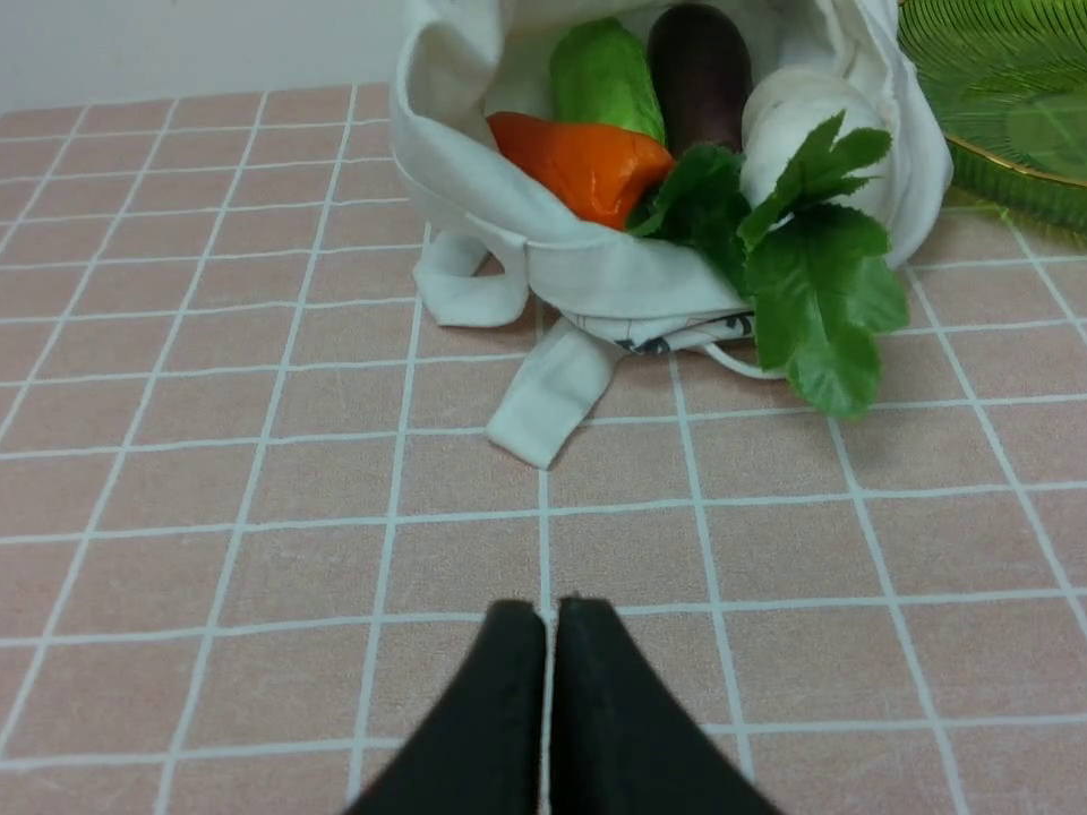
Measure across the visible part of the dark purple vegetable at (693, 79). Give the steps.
Physical size ≈ 4.1 cm
Endpoints: (653, 82), (751, 75)
Size in pixels = √((751 − 653)² + (82 − 75)²) = 98 px
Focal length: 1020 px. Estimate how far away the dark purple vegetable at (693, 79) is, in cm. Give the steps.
Distance = focal length × physical size ÷ size in pixels = 1020 × 4.1 ÷ 98 = 42.7 cm
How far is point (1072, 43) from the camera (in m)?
0.489
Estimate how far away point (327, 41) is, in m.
0.535
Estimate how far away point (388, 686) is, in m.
0.272
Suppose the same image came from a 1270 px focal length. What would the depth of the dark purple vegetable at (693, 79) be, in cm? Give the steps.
Distance = focal length × physical size ÷ size in pixels = 1270 × 4.1 ÷ 98 = 53.1 cm
